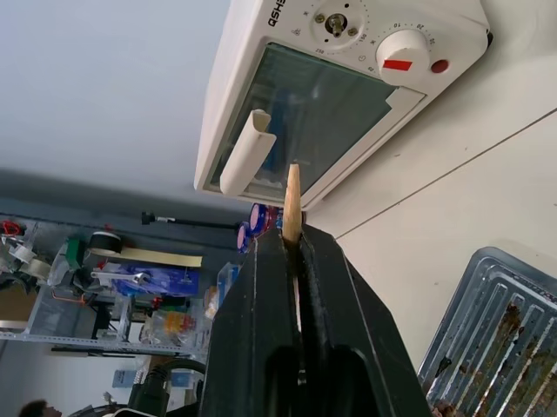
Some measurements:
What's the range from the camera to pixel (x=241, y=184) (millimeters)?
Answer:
about 373mm
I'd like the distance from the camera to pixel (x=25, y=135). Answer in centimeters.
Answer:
about 82.8cm
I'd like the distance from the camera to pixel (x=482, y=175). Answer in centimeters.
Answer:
about 27.5cm
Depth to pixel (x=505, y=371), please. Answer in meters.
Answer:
about 0.224m
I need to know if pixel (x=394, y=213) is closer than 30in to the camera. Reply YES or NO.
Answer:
YES
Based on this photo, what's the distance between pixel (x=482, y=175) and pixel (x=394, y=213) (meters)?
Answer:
about 0.114m
